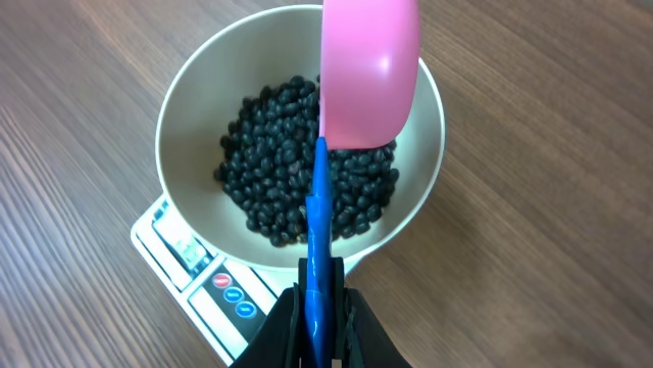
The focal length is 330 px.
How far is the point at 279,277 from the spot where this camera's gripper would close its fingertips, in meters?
0.157

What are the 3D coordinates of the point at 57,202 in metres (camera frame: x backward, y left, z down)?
(-0.306, 0.248, 0.018)

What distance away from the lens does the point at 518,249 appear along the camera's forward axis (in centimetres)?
25.7

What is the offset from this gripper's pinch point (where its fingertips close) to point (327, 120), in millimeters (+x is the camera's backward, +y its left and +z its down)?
(-20, -2, -57)

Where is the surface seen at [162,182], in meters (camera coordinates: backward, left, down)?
(-0.187, 0.091, -0.001)

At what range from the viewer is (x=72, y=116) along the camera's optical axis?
331 millimetres

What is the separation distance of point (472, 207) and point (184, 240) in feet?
0.772

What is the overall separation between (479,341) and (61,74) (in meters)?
0.467

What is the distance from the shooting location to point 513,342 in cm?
24.0

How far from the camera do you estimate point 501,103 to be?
0.291 metres

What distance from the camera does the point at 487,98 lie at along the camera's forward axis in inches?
11.56

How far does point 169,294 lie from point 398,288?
0.186 meters

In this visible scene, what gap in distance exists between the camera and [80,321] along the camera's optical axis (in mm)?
274

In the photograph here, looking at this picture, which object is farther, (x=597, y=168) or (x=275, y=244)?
(x=597, y=168)

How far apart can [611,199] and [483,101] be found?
126 mm

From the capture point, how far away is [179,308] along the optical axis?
26.9 centimetres

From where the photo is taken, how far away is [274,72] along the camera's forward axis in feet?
0.828

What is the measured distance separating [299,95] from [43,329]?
0.944 ft

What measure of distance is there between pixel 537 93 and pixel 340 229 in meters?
0.220

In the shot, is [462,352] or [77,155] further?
[77,155]

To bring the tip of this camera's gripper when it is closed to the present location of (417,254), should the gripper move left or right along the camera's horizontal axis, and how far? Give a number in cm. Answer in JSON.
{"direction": "right", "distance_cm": 7.6}

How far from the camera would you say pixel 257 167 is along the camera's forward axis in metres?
0.233

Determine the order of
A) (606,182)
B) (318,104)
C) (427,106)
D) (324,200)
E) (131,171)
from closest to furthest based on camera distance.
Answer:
(324,200) < (427,106) < (318,104) < (606,182) < (131,171)

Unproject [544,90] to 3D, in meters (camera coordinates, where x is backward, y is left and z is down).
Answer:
(-0.291, -0.196, -0.082)

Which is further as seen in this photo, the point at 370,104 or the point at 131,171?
the point at 131,171

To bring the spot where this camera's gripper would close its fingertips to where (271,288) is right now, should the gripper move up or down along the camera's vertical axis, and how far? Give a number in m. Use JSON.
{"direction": "down", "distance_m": 0.043}

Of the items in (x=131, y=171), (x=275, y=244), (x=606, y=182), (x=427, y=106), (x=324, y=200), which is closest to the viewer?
(x=324, y=200)
